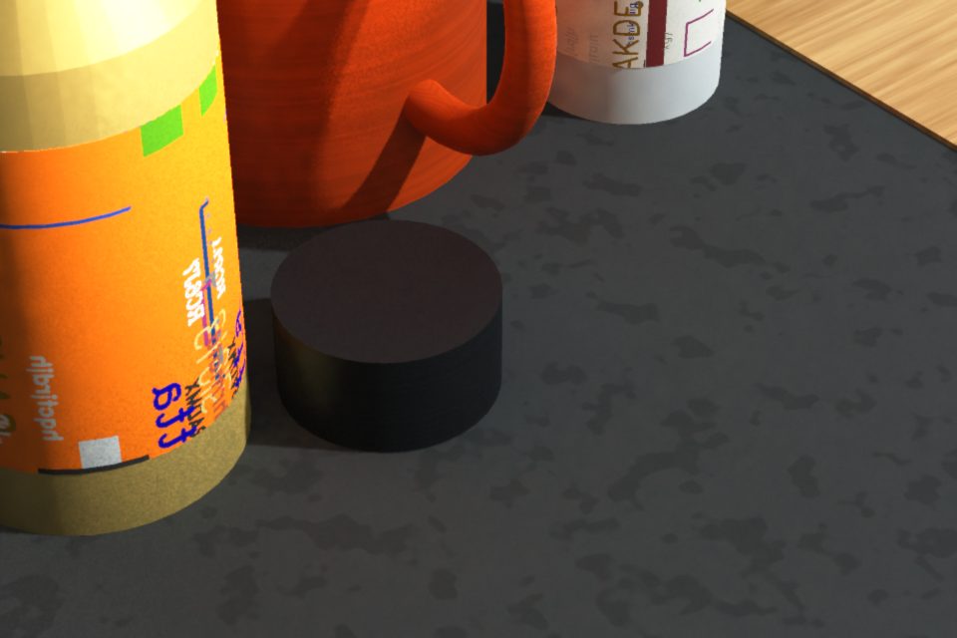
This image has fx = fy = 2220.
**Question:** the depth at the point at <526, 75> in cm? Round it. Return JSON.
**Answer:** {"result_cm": 43}

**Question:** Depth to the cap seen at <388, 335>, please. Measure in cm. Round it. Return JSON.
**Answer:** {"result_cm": 41}

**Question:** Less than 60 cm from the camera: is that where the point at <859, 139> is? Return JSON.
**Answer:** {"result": true}

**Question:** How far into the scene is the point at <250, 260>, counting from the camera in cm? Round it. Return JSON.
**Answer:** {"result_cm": 46}

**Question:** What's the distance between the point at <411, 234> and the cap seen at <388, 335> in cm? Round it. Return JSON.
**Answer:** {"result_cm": 3}

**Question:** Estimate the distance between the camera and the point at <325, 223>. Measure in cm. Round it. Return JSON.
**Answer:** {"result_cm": 47}

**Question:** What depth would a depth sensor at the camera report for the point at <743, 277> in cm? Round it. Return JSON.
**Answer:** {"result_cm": 46}

